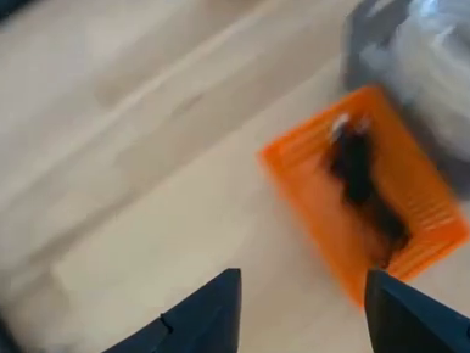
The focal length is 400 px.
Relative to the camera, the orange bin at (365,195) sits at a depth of 36.0 cm.
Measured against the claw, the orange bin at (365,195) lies right.
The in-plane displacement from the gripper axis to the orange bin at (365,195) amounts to 8.0 cm right and 4.8 cm down.
